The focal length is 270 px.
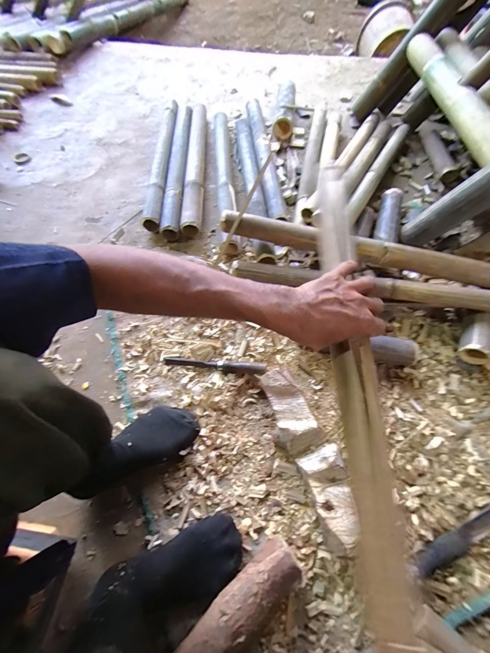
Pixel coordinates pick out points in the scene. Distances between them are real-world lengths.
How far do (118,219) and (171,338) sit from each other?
18.00 inches

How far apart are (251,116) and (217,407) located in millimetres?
988

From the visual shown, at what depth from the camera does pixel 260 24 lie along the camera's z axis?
5.864 ft

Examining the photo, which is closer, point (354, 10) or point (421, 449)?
point (421, 449)

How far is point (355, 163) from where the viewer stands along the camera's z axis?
2.625 ft

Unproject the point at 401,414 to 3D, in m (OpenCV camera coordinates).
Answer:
(0.324, 0.184, 0.568)

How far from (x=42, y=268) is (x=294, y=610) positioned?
618 millimetres

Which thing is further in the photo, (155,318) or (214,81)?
(214,81)

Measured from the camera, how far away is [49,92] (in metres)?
1.098

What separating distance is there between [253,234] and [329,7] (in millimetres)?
2396

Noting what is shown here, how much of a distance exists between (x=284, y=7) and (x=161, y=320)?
2.526m

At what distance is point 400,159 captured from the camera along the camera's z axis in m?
0.916

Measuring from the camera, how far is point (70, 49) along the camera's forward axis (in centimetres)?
120.2

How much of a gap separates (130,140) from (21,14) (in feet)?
3.678

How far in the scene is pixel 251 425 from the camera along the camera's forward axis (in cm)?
58.1

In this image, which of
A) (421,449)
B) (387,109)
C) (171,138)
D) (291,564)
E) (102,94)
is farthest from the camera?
(102,94)

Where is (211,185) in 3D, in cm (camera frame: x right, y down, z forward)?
(-11.2, -46.6, 90.6)

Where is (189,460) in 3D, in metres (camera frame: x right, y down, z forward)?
(-0.111, 0.267, 0.545)

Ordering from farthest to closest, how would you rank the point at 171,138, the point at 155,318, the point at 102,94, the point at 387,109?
the point at 102,94, the point at 387,109, the point at 171,138, the point at 155,318

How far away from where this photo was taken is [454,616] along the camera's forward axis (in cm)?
44.1

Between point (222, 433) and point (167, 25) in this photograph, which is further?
point (167, 25)

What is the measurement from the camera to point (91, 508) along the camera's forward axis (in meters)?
0.516

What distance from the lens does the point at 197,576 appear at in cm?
44.3
